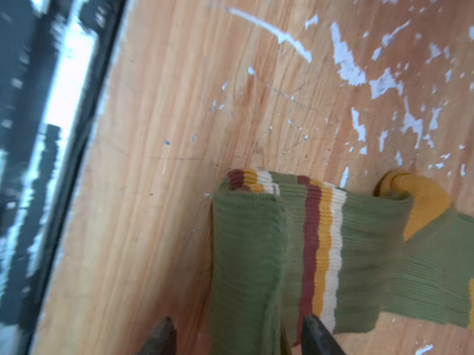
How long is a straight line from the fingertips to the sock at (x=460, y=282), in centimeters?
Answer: About 22.4 centimeters.
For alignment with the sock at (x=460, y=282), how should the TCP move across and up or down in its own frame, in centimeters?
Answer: 19.0 centimeters right and 7.6 centimeters down.
